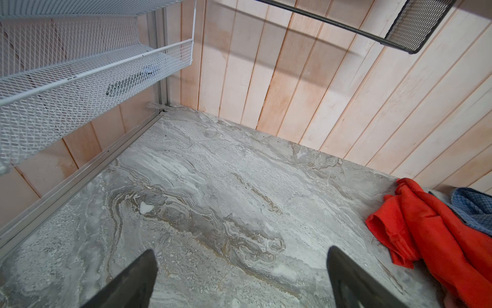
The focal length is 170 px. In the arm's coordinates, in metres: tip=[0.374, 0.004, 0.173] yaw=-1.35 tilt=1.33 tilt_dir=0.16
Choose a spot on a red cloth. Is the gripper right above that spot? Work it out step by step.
Red cloth: at (416, 226)
Where the gripper would land: below the picture
Offset right in the picture ≈ 0.344 m
Offset up in the picture ≈ 0.113 m
Picture right, in the arm's axes = (cos(yaw), sin(yaw)) = (cos(-1.35), sin(-1.35)) = (0.219, -0.976)
Picture up, in the arm's axes = (-sin(yaw), cos(yaw)) = (0.976, 0.219)
Move = offset right × picture right + offset up × picture up = 0.344 × (0.219, -0.976) + 0.113 × (0.976, 0.219) = (0.186, -0.311) m
Goal = tip + move = (0.374, 0.004) + (0.186, -0.311) = (0.560, -0.307) m
Length of the move = √(0.186² + (-0.311)²) = 0.362 m
Lined up (within 0.02 m)? 0.362 ≥ 0.02, so no
